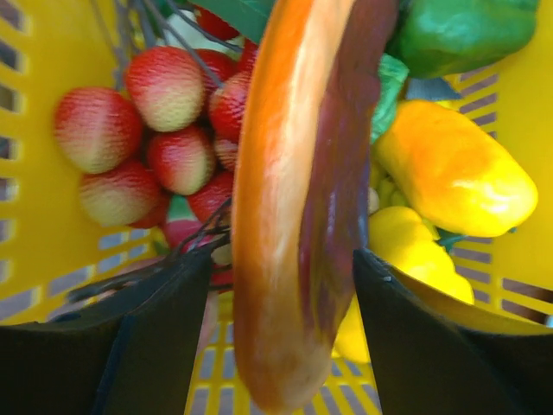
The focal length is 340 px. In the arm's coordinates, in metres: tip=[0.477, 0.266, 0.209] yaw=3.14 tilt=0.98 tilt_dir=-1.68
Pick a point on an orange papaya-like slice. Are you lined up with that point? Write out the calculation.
Orange papaya-like slice: pixel (295, 173)
Spot straight below the gripper: (280, 253)
Gap right in the image ≈ -0.001 m
Gap up in the image ≈ 0.026 m
Image right, in the arm's axes = (cos(yaw), sin(yaw)) = (cos(3.14), sin(3.14)) = (-1.000, 0.002)
Image up, in the arm's axes = (-sin(yaw), cos(yaw)) = (-0.002, -1.000)
Move = gap right * image right + gap up * image up = -0.001 * (-1.000, 0.002) + 0.026 * (-0.002, -1.000) = (0.001, -0.026) m
Target = tip + move = (0.477, 0.266) + (0.001, -0.026) = (0.478, 0.240) m
Length of the move = sqrt(0.001^2 + (-0.026)^2) = 0.026 m
Lined up (within 0.02 m)? 0.026 >= 0.02, so no
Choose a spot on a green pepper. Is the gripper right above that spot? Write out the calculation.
Green pepper: pixel (458, 29)
Spot straight below the gripper: (280, 253)
Gap right in the image ≈ 0.111 m
Gap up in the image ≈ 0.131 m
Image right, in the arm's axes = (cos(yaw), sin(yaw)) = (cos(3.14), sin(3.14)) = (-1.000, 0.002)
Image up, in the arm's axes = (-sin(yaw), cos(yaw)) = (-0.002, -1.000)
Move = gap right * image right + gap up * image up = 0.111 * (-1.000, 0.002) + 0.131 * (-0.002, -1.000) = (-0.111, -0.131) m
Target = tip + move = (0.477, 0.266) + (-0.111, -0.131) = (0.366, 0.135) m
Length of the move = sqrt((-0.111)^2 + (-0.131)^2) = 0.172 m
Lined up (within 0.02 m)? 0.172 >= 0.02, so no
